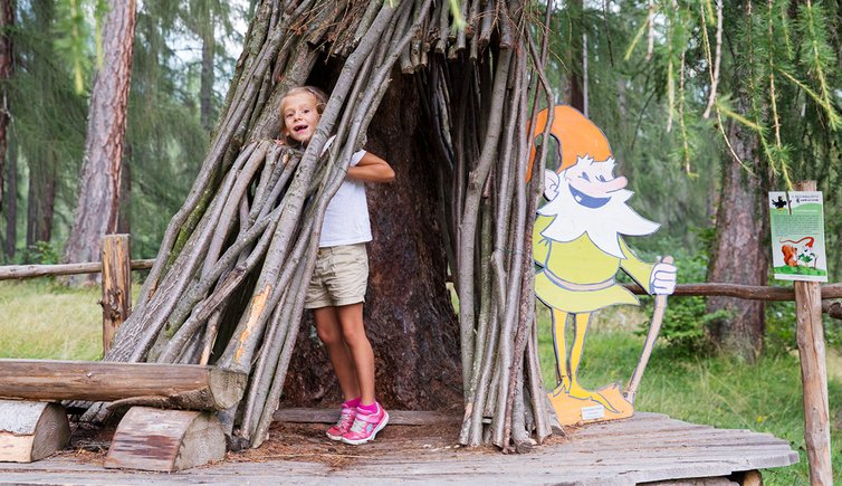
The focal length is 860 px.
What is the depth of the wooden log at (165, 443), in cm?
279.1
